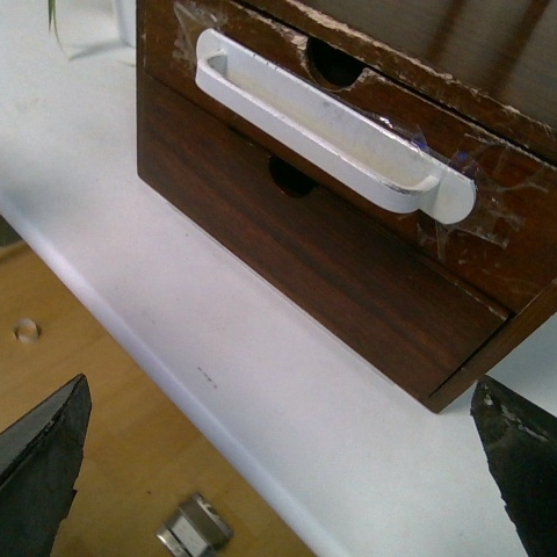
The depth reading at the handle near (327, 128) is 27 cm.
